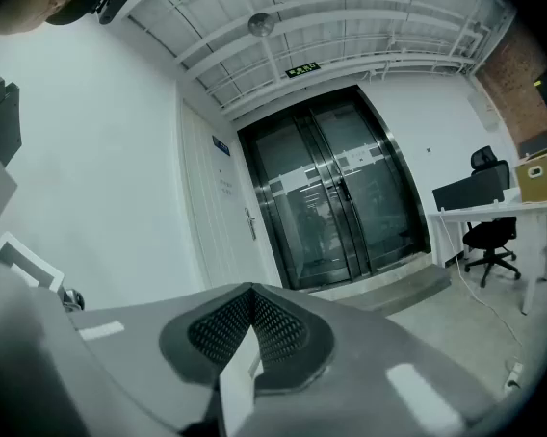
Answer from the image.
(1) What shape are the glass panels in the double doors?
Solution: They are tall rectangles, though the wide lens makes them look a bit curved.
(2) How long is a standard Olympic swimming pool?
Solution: A standard Olympic swimming pool is 50 metres long.
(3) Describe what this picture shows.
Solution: It is a wide-angle view of an office-like room with white walls, dark-framed glass double doors, a white door beside them, and a desk with a black chair on the right, with part of a grey device in the foreground.
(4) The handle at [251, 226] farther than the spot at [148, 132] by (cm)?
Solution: About 96.8 cm
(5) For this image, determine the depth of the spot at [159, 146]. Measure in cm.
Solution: About 54.7 cm
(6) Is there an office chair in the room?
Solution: Yes, a black one.
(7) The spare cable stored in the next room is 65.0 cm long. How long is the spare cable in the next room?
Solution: The spare cable is 65.0 cm long.
